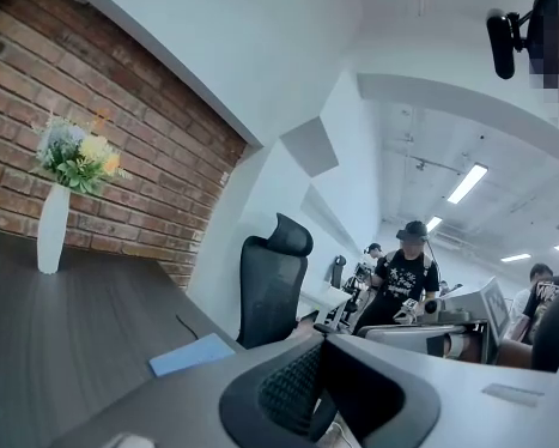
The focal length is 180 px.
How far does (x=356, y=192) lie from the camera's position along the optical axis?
210.9 cm

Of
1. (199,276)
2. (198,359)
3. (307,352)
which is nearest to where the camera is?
(307,352)

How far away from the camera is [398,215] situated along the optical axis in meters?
4.273

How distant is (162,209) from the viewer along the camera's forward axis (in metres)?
0.715

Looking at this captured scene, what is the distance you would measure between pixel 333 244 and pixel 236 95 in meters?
2.267

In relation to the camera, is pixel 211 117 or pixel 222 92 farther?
pixel 211 117

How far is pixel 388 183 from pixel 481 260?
122.48 inches

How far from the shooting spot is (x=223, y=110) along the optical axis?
689mm

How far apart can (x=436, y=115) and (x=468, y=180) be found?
3.419 ft

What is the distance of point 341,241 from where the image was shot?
279.1 cm

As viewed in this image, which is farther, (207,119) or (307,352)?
(207,119)

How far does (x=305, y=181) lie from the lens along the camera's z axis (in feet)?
3.673

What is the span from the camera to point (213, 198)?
2.945 feet

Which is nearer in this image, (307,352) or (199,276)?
(307,352)

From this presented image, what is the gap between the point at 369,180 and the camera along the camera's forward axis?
2.471 m

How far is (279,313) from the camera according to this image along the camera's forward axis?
86.0cm

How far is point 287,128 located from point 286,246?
55.4 cm

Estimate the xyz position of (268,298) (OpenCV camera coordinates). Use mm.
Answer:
(-59, 345, 805)

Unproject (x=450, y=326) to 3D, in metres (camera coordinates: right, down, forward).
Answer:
(0.168, 0.100, 0.111)

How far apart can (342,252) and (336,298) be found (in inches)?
71.62

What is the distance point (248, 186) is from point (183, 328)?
2.035ft

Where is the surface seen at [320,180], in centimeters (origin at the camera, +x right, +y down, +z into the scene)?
(29.5, -33.3, 133.2)

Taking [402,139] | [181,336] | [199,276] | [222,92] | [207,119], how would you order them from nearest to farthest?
[181,336] → [222,92] → [207,119] → [199,276] → [402,139]
